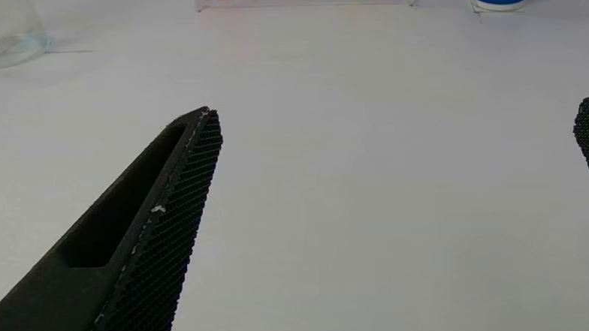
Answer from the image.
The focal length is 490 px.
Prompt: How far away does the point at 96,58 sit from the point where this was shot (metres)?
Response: 0.473 metres.

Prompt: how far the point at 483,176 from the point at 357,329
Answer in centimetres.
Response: 13.2 centimetres.

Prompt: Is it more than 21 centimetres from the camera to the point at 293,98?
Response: Yes.

